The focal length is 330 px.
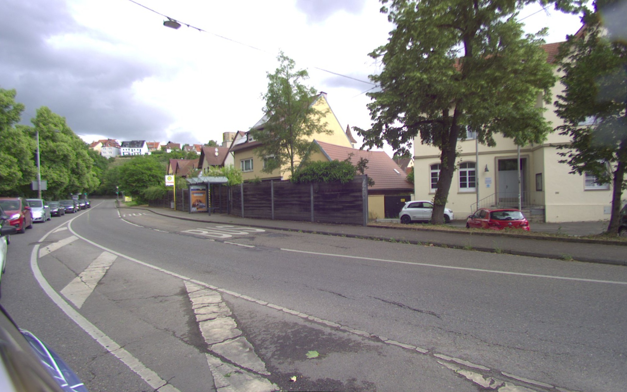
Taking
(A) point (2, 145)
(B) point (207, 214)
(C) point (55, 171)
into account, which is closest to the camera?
(B) point (207, 214)

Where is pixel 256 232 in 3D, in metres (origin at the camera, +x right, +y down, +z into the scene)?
(-2.22, 1.53, 13.83)

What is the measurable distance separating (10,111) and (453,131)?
4400 cm

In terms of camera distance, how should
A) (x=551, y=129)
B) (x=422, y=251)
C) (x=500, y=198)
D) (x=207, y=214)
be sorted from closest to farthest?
(x=422, y=251), (x=551, y=129), (x=500, y=198), (x=207, y=214)

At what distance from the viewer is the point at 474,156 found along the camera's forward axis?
23303 millimetres

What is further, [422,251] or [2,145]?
[2,145]

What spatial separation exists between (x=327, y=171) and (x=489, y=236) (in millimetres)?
6880

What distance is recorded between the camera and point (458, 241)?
8.96 metres

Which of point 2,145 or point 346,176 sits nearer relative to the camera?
point 346,176

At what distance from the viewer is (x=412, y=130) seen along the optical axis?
578 inches

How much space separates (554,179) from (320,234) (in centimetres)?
1619

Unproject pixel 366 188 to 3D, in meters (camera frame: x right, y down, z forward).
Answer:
(2.35, -0.26, 13.25)

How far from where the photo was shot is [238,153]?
3868 centimetres

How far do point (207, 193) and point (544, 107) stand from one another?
2295 cm

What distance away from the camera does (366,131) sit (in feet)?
49.8

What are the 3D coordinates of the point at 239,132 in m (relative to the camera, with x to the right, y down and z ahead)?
(-10.61, -9.32, 50.32)

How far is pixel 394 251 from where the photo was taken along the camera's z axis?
341 inches

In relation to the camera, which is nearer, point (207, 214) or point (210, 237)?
point (210, 237)

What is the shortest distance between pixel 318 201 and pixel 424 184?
12.7 meters

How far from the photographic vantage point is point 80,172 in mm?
59355

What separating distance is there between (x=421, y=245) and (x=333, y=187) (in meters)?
5.86

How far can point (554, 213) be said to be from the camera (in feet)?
63.7

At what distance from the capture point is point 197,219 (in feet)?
66.5
